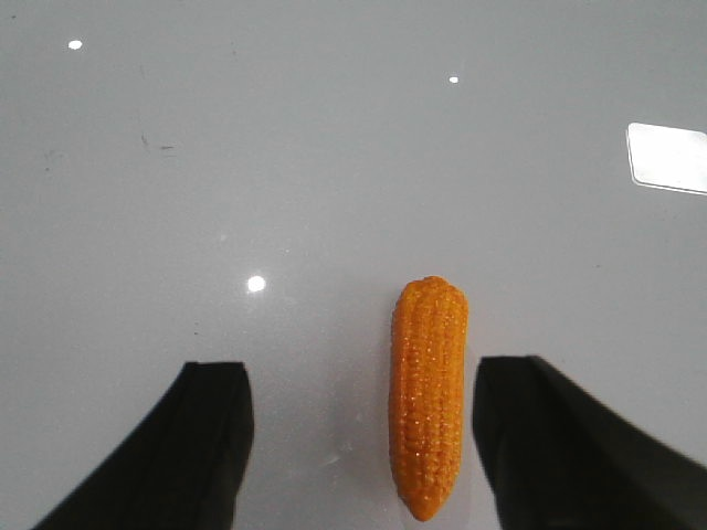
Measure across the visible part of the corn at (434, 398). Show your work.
True span ≈ 4.0 cm
Endpoints: (388, 396), (462, 400)
Span in pixels = √((462 - 388)² + (400 - 396)²) = 74 px
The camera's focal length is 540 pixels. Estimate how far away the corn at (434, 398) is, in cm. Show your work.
Distance from the camera = focal length × true span / span in pixels = 540 × 4.0 / 74 = 29.2 cm
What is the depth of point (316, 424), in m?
0.324
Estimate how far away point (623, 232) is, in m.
0.411
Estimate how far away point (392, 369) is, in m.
0.315
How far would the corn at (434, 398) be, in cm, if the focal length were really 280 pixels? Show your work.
Distance from the camera = focal length × true span / span in pixels = 280 × 4.0 / 74 = 15.1 cm
